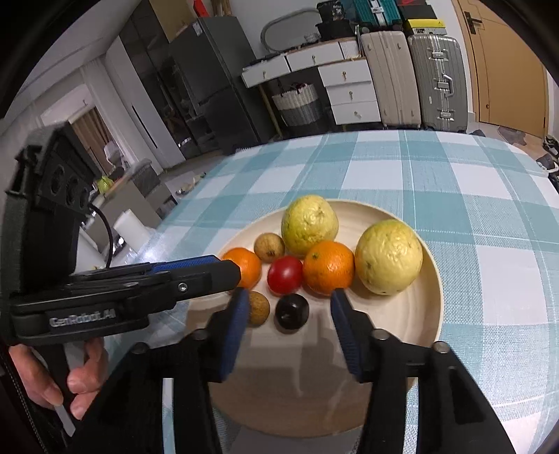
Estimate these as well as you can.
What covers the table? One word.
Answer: Tablecloth
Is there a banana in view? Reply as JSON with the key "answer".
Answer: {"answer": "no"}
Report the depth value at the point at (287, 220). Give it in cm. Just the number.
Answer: 17.5
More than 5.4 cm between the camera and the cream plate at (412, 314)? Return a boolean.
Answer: True
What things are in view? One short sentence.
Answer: A plate of round fruit on a checked cloth, with a black gripper, drawers, suitcases and a door.
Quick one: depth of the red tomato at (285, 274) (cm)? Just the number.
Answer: 16.4
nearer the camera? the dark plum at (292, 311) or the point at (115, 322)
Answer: point at (115, 322)
